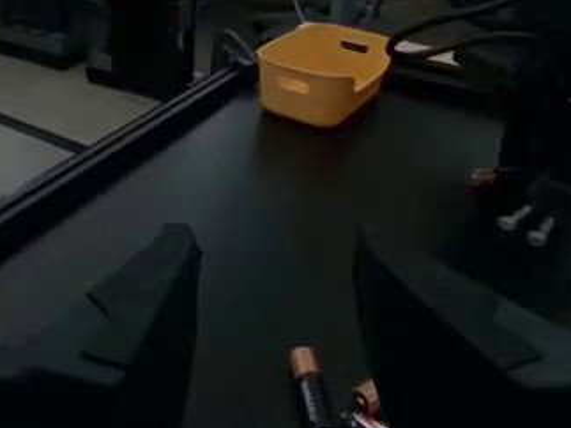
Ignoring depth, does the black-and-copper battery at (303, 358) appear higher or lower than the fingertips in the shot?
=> lower
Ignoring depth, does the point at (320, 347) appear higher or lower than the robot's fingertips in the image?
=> lower
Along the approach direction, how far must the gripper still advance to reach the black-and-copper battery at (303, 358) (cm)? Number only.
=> 14.9
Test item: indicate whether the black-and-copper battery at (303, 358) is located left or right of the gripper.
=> right
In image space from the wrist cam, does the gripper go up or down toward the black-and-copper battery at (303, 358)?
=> down
